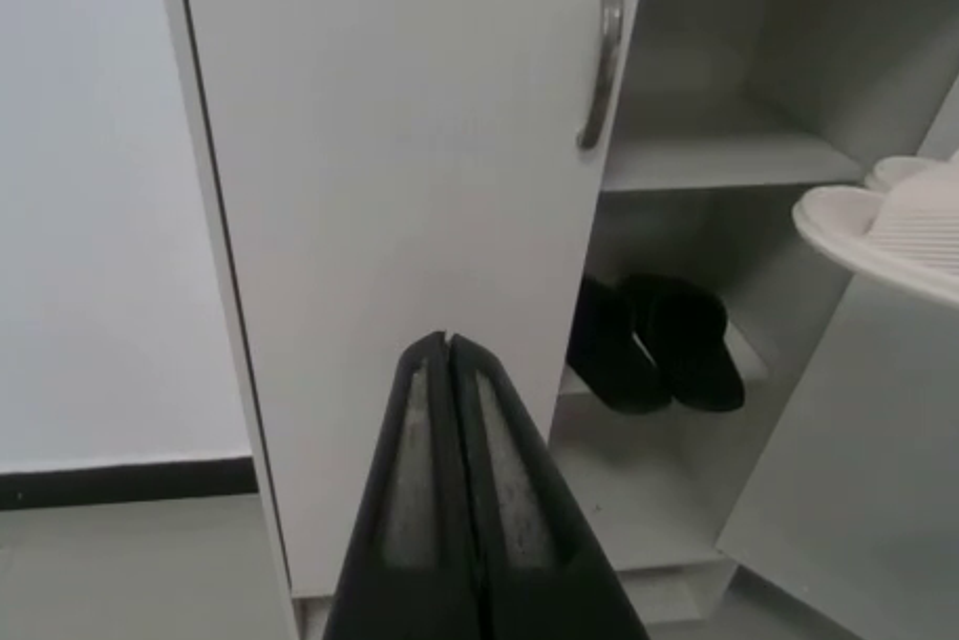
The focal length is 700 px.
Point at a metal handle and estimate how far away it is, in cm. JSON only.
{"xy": [607, 93], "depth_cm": 36.0}
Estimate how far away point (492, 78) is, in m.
0.353
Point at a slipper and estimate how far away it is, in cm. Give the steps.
Position in the image: (676, 311)
Edges: (651, 357), (727, 323)
Apparent span = √((727 - 651)² + (357 - 323)²) = 83 px
Real span ≈ 7.6 cm
Depth = focal length · real span / apparent span = 700 · 7.6 / 83 = 64.1 cm
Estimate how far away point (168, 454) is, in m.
0.834
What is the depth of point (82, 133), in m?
0.584
